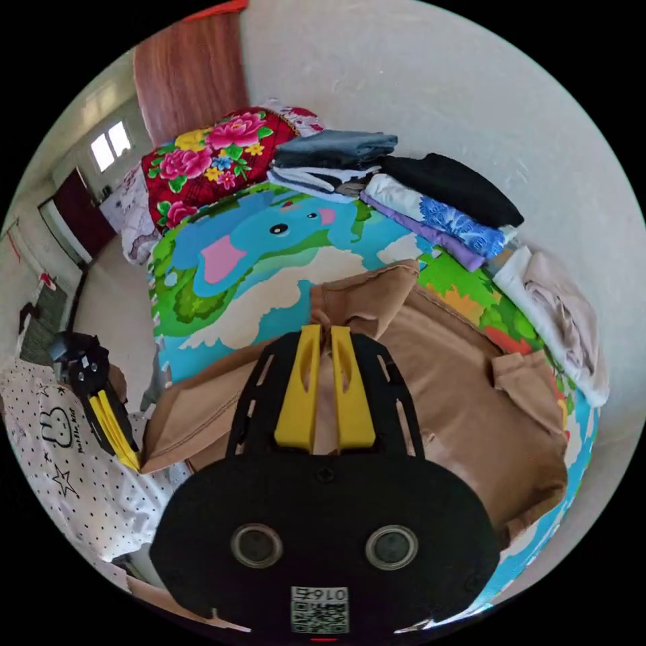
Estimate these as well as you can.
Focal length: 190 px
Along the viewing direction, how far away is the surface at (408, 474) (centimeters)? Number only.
4.3
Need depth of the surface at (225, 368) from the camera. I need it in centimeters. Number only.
27.4
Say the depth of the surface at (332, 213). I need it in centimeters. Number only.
47.0
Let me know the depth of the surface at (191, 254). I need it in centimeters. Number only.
43.2
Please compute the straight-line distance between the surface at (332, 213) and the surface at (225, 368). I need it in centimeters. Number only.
46.3
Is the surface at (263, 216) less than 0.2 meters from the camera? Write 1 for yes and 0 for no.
0
